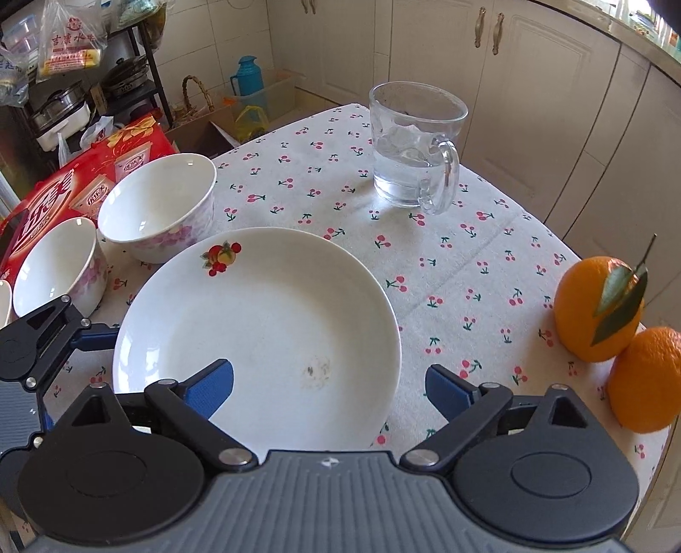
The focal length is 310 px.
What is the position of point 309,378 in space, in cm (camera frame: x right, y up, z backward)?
(-1.2, -5.4, -19.3)

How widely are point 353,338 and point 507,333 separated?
0.393 feet

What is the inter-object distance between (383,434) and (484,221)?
0.209 metres

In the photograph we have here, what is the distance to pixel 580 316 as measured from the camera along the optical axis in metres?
0.167

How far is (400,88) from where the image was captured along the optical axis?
0.752 ft

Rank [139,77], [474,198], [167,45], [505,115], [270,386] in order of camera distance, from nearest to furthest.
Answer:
1. [270,386]
2. [474,198]
3. [505,115]
4. [139,77]
5. [167,45]

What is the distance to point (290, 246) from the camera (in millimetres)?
223

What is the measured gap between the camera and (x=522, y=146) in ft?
2.510

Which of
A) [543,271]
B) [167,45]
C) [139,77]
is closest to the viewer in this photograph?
[543,271]

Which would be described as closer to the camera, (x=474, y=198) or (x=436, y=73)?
(x=474, y=198)

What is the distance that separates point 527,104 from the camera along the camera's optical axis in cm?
66.1

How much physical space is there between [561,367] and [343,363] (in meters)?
0.172

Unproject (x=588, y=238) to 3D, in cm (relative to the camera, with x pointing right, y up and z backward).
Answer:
(80.7, 17.0, -73.3)

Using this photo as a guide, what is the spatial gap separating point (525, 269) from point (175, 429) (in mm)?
278

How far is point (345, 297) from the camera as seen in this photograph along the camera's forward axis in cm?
20.6

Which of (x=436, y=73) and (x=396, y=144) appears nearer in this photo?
(x=396, y=144)

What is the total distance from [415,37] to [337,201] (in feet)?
3.180

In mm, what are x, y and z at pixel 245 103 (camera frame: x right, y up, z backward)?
(-395, 896, -1274)

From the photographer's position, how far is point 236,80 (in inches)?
50.03

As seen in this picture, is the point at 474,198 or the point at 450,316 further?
the point at 474,198

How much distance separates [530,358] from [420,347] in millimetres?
89

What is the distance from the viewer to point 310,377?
194 millimetres

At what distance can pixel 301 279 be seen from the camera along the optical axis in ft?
0.728
